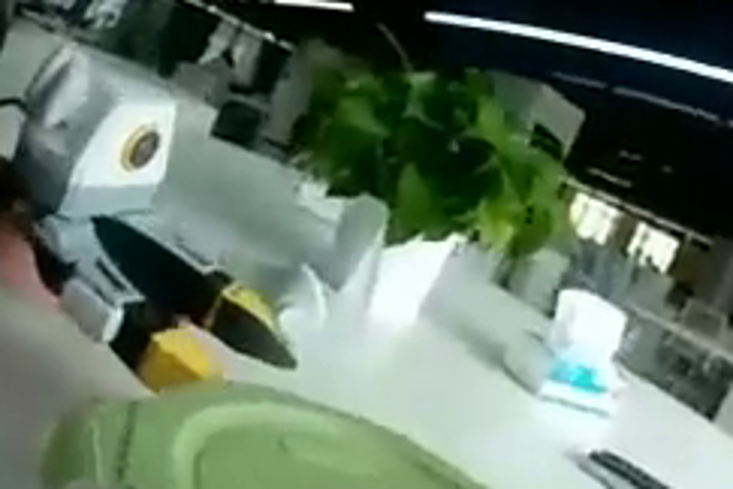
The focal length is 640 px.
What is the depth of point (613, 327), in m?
0.837
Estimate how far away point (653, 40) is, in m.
4.304
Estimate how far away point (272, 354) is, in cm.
32.7
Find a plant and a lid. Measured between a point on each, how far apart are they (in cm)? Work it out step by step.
Plant: pixel (423, 143), depth ≈ 69.1 cm
Lid: pixel (248, 484), depth ≈ 20.2 cm
Offset in the image plane ≈ 21.0 cm
Depth offset = 69.1 − 20.2 = 48.9 cm
Straight-line distance = √(offset in the image plane² + depth offset²) = √(21.0² + 48.9²) = 53.2 cm
